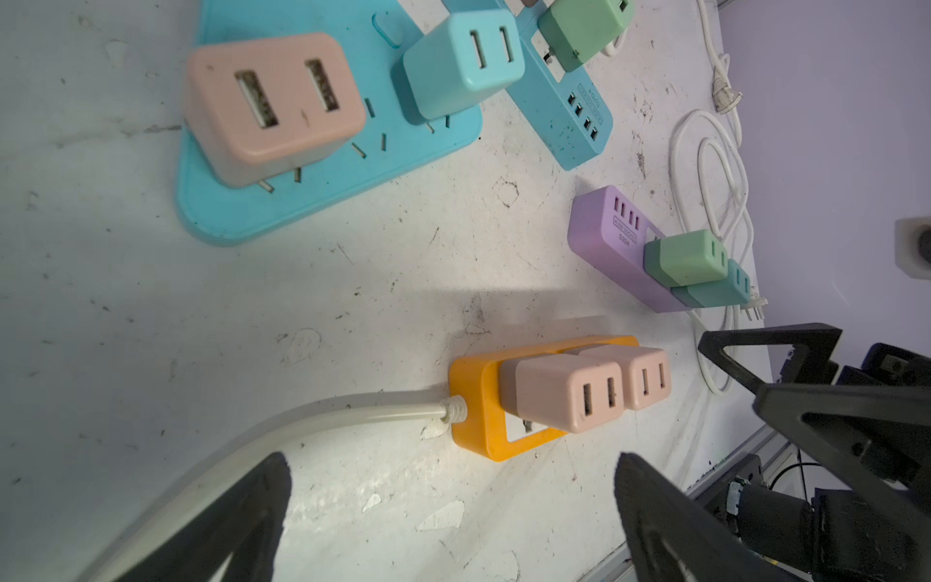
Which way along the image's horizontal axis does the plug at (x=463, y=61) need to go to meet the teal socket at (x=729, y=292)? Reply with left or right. right
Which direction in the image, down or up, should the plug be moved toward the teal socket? down
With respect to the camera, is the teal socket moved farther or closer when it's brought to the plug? closer
